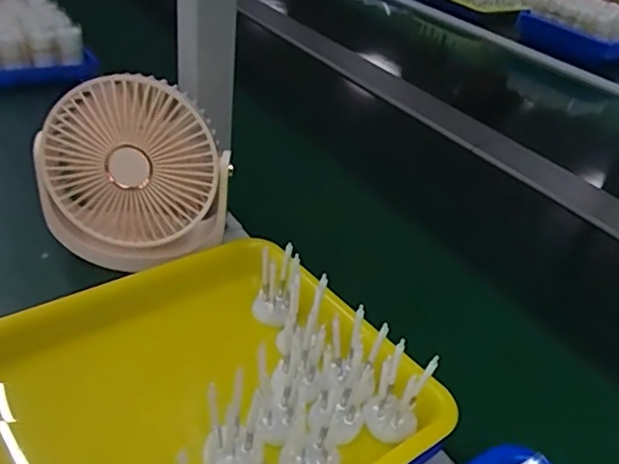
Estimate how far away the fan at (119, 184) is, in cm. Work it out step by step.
Endpoints: (130, 73), (130, 272)
Actual size ≈ 17.7 cm
Size in the image = 272 - 73 = 199 px
Focal length ≈ 590 px
Depth = focal length * actual size / size in the image = 590 * 17.7 / 199 = 52.5 cm
